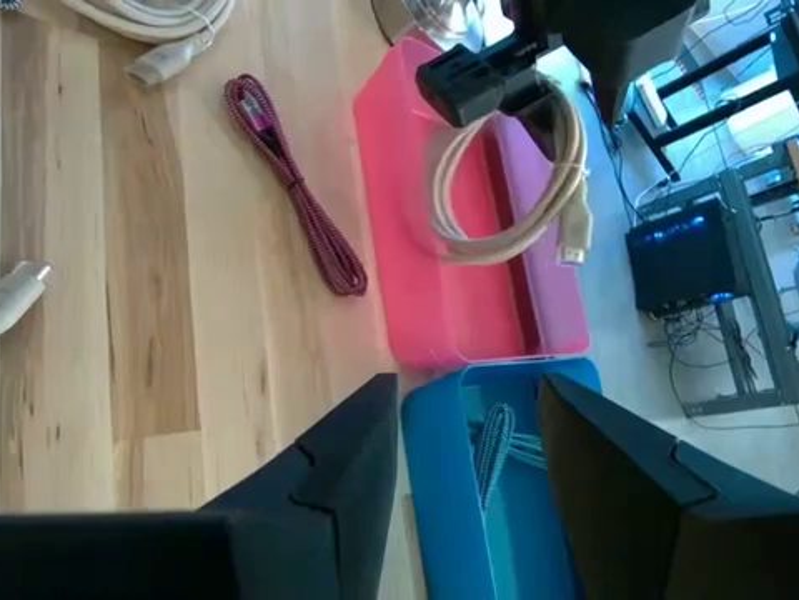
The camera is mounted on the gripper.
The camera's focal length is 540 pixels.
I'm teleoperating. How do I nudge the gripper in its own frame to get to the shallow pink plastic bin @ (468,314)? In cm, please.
Move the gripper 2.7 cm right, 12.4 cm down and 34.8 cm forward.
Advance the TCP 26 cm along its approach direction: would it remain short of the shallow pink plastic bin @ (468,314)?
yes
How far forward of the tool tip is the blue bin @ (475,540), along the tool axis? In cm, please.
16.6 cm forward.
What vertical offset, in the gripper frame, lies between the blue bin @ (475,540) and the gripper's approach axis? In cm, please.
20.2 cm down relative to the gripper axis.
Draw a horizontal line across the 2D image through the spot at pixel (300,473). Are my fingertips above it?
Yes.
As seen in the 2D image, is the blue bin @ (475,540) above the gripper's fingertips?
No.
